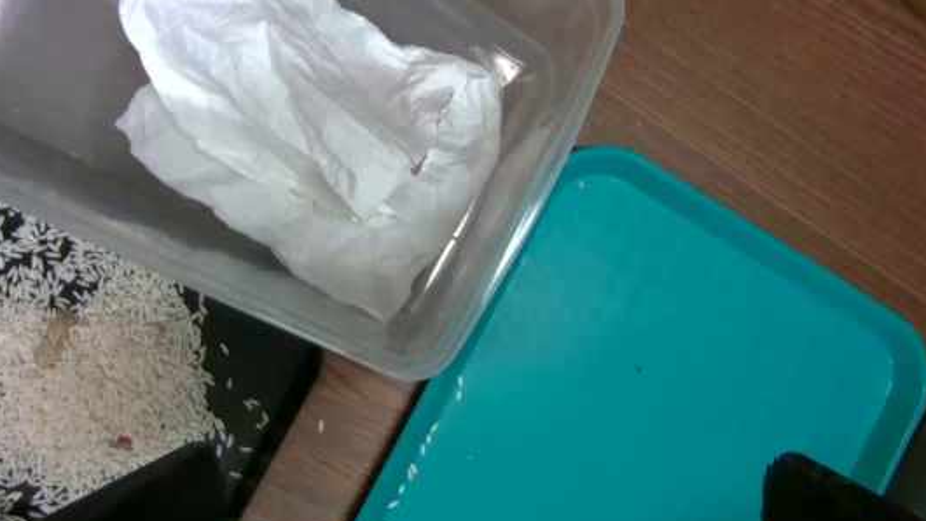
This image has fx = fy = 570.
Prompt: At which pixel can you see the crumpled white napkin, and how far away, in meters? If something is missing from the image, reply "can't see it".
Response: (322, 151), 0.250 m

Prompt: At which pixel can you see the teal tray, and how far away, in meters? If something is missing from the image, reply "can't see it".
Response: (670, 394), 0.355 m

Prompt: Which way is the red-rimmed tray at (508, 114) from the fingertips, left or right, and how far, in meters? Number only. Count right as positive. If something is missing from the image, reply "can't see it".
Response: can't see it

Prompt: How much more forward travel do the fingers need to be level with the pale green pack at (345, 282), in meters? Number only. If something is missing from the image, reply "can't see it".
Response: can't see it

